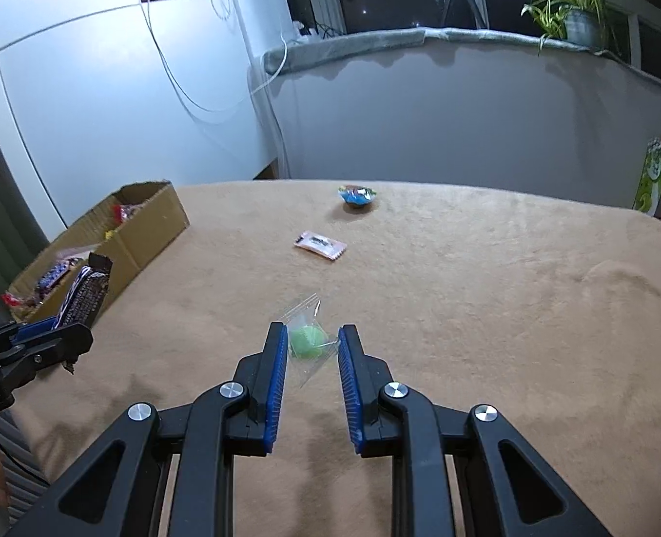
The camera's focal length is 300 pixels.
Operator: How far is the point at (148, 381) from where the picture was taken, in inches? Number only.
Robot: 7.5
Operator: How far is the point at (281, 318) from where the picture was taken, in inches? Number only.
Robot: 8.9
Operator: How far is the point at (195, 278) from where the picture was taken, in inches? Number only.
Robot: 11.0
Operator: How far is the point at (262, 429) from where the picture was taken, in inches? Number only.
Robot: 2.7
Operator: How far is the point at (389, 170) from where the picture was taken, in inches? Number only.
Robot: 30.3
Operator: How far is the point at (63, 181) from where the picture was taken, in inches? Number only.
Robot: 12.1
